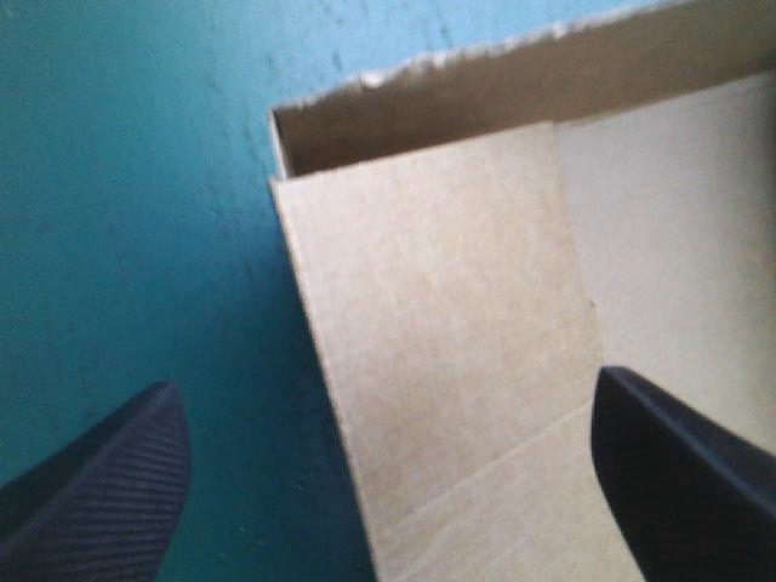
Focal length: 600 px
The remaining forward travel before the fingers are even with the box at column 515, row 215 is 6.1 cm.
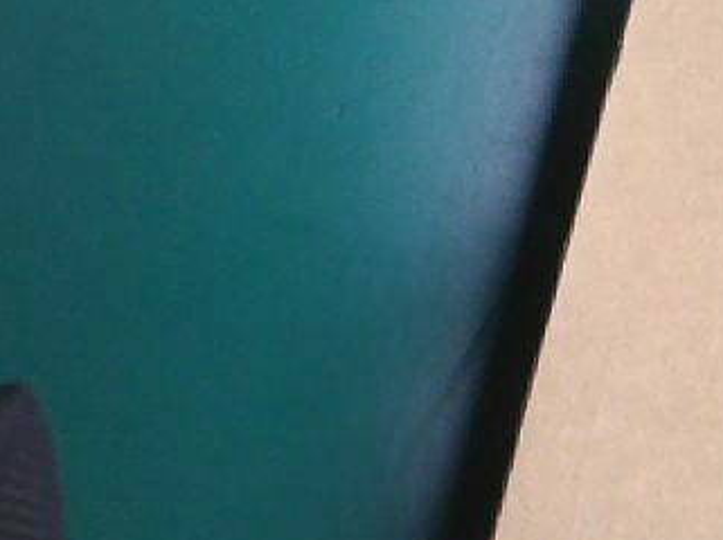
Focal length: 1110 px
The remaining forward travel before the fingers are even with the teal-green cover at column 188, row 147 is 17.4 cm.
